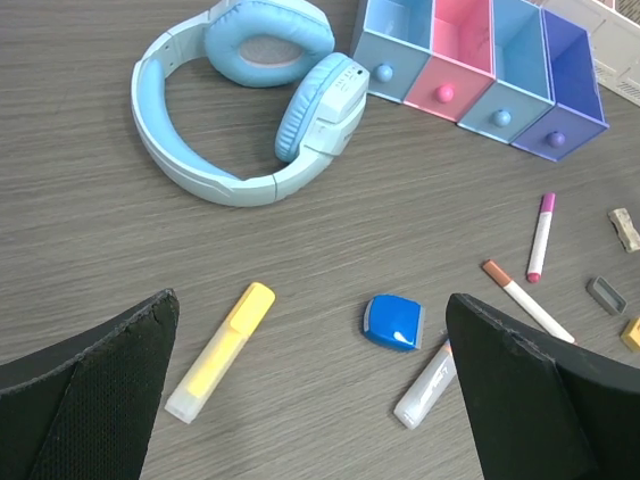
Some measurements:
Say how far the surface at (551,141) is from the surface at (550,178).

49 mm or so.

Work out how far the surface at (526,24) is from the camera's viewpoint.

Depth: 562 mm.

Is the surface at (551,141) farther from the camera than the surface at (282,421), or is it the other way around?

My answer is the surface at (551,141).

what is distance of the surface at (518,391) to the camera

Somewhere near 98 mm.

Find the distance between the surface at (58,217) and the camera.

About 354 mm from the camera.

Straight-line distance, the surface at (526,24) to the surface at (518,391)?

It comes to 598 mm.

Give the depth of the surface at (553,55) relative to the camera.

Estimated at 601 mm.

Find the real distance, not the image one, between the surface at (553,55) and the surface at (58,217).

~626 mm

